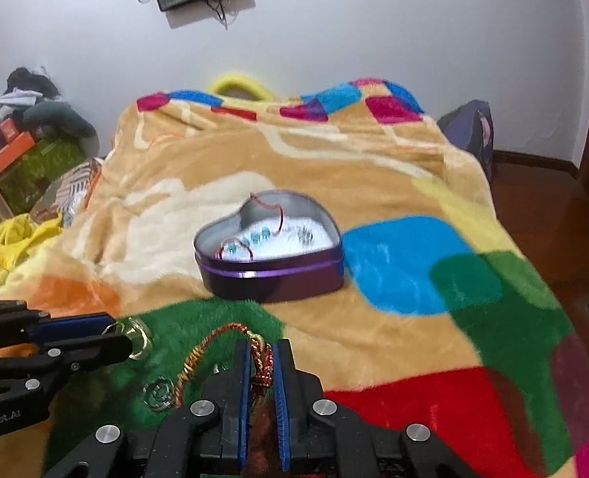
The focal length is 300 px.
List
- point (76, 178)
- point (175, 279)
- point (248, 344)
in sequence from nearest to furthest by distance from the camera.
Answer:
point (248, 344)
point (175, 279)
point (76, 178)

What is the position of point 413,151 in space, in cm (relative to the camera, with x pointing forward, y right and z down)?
(42.5, 18.3, -13.6)

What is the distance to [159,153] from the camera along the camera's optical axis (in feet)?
1.299

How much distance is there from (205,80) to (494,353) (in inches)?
60.49

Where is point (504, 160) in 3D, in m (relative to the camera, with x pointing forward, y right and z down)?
(1.419, 1.238, -0.496)

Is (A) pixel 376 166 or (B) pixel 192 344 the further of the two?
(A) pixel 376 166

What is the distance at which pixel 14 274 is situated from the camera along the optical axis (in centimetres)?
24.2

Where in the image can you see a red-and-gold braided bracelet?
[212,348]

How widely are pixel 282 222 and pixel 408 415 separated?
161 mm

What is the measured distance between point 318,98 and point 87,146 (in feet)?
5.238

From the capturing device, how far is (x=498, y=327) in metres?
0.152

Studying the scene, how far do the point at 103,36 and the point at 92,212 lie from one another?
1440 mm

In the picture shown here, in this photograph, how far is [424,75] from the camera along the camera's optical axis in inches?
47.02

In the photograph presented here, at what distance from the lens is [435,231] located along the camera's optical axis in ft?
0.747

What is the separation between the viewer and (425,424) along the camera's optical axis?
0.111 m

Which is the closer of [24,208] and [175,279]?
[175,279]

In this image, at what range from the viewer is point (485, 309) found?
6.47 inches

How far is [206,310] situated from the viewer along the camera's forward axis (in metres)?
0.192
